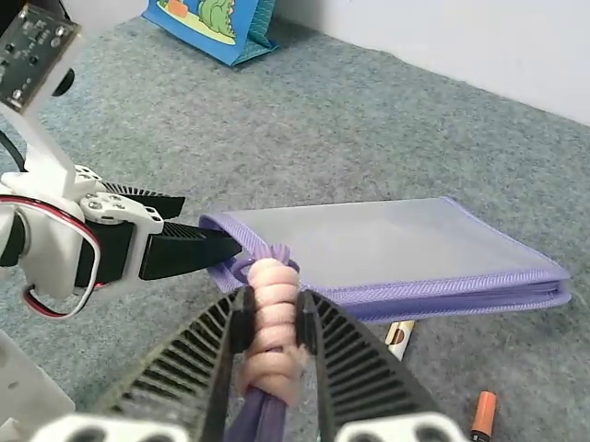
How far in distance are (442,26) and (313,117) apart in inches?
7.46

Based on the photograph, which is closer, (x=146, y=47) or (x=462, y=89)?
(x=462, y=89)

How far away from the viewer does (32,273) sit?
192 millimetres

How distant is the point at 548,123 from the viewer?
0.441m

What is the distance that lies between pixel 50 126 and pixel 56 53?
361 millimetres

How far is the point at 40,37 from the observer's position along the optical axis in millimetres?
165

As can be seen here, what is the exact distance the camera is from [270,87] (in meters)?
0.503

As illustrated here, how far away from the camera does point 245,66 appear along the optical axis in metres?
0.540

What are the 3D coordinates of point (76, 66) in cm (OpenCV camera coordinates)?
(-30.4, -20.7, 55.8)

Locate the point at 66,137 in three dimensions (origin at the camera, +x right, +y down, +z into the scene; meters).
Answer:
(-0.257, -0.091, 0.452)

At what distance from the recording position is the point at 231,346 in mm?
109

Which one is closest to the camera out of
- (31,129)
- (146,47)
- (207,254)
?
(31,129)

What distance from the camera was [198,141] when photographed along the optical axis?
0.440 metres

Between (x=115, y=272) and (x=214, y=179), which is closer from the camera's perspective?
(x=115, y=272)

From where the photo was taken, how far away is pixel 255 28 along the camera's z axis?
52.0 centimetres

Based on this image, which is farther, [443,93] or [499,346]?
[443,93]

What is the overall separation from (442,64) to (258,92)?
0.226 metres

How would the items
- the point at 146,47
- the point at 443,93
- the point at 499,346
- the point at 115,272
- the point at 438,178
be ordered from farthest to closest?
the point at 146,47
the point at 443,93
the point at 438,178
the point at 499,346
the point at 115,272

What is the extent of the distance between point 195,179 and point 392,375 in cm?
34.5

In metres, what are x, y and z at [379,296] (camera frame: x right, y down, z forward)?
(0.038, 0.038, 0.210)

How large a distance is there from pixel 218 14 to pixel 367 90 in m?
0.220

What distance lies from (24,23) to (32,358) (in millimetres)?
225

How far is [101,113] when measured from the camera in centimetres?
48.0
